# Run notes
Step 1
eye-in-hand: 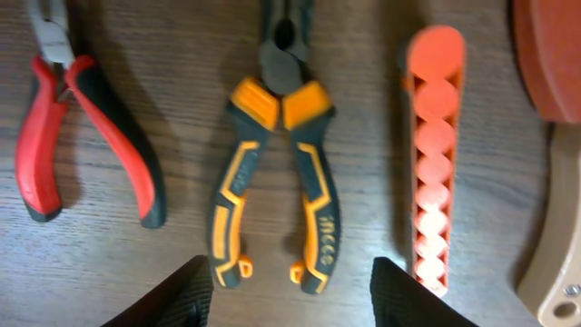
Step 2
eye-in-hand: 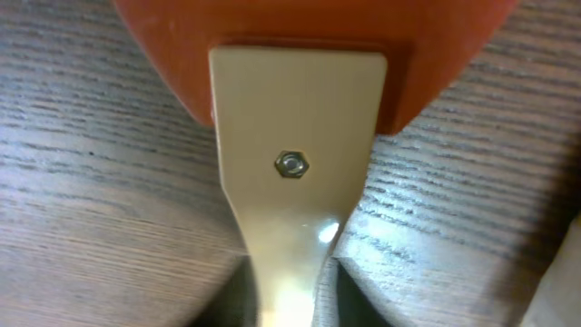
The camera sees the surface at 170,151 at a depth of 8.7 centimetres.
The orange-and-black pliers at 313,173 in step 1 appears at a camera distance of 12.2 centimetres.
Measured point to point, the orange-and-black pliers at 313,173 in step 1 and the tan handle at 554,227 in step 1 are 12.0 centimetres apart.
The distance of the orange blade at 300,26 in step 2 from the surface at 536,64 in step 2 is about 5.8 centimetres.
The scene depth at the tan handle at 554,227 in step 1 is 13.9 centimetres.
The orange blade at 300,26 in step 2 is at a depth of 4.9 centimetres.
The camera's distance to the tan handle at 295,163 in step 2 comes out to 6.0 centimetres.
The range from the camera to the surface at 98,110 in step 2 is 8.3 centimetres.
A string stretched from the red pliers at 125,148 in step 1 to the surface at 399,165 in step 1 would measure 12.5 centimetres.
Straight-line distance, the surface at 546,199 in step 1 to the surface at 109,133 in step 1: 20.6 centimetres.
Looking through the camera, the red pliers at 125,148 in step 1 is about 12.9 centimetres away.
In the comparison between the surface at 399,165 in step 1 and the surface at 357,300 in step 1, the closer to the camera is the surface at 399,165 in step 1.
